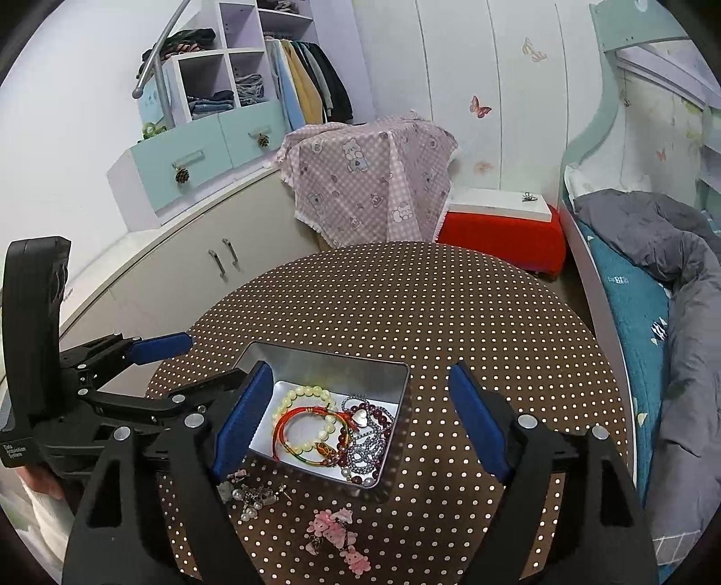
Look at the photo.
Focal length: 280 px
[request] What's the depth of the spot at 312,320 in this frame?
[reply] It's roughly 13.4 inches from the lens.
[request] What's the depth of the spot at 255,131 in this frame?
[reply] It's roughly 36.8 inches from the lens.
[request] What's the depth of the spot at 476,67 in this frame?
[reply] It's roughly 38.9 inches from the lens.
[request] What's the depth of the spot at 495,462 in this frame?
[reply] It's roughly 2.5 inches from the lens.
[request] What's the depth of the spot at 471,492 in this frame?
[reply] It's roughly 6.2 inches from the lens.
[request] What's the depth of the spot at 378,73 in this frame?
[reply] It's roughly 47.4 inches from the lens.
